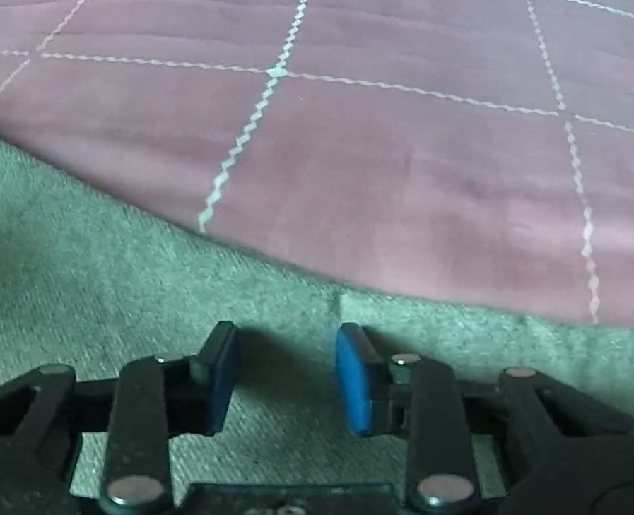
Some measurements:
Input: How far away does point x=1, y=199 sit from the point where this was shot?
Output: About 6.9 inches.
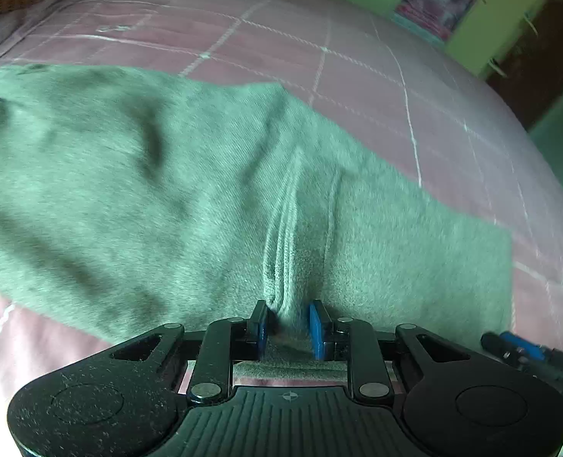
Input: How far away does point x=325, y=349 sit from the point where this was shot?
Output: About 4.1 inches.
